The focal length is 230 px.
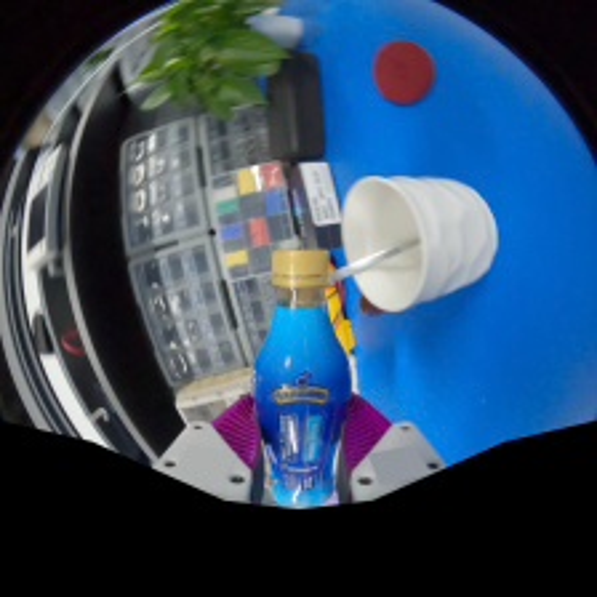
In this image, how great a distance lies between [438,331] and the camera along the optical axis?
20.8cm

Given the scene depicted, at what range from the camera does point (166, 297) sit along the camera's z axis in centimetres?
39.5

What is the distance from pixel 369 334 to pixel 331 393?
0.272 metres

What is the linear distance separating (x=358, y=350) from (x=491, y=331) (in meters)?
0.275

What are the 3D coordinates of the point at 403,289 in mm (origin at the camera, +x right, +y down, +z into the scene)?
(66, -5, 138)

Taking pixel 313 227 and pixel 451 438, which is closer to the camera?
pixel 451 438

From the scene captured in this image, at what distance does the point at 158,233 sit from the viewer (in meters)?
0.370

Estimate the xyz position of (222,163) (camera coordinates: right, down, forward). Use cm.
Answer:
(-15.4, -26.5, 38.9)

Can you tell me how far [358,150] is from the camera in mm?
243

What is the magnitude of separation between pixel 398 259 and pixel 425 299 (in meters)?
0.047

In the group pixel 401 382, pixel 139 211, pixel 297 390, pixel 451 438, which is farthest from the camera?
pixel 139 211

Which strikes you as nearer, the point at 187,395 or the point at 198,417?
the point at 187,395

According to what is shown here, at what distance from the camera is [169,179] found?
0.360m

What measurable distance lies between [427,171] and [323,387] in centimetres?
19.8

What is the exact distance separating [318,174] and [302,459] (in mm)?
345

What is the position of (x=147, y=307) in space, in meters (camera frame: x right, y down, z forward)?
(-0.297, 0.021, 0.384)

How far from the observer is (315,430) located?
98 millimetres

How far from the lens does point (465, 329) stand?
17.2 cm

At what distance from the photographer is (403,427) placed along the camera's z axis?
0.086 meters

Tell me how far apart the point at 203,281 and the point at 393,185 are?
1.265 feet

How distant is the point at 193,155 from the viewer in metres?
0.366

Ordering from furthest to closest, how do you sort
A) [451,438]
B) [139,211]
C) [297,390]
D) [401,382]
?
[139,211], [401,382], [451,438], [297,390]

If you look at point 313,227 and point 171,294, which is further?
point 171,294
